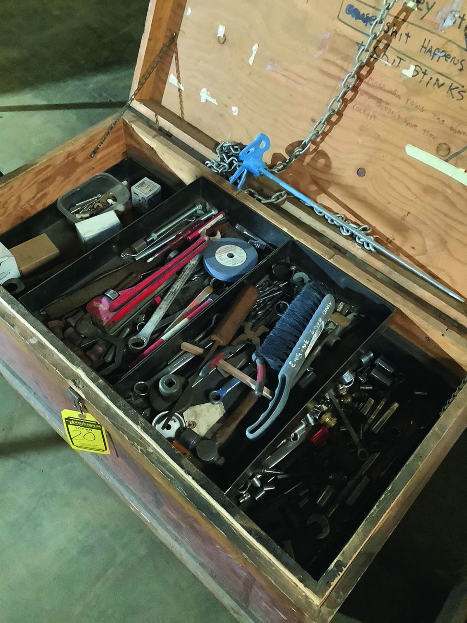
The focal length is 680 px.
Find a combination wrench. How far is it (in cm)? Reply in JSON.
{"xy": [161, 308], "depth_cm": 144.0}
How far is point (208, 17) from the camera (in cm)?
144.5
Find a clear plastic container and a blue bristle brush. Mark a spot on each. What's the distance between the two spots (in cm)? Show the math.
Clear plastic container: pixel (93, 192), depth ~ 164.0 cm
Blue bristle brush: pixel (292, 346), depth ~ 138.3 cm
Gap in the image plane ~ 58.1 cm
Depth gap = 164.0 - 138.3 = 25.7 cm
Total distance = sqrt(gap in the image plane**2 + depth gap**2) = sqrt(58.1**2 + 25.7**2) = 63.5 cm
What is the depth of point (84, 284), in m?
1.47
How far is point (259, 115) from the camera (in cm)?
148.6
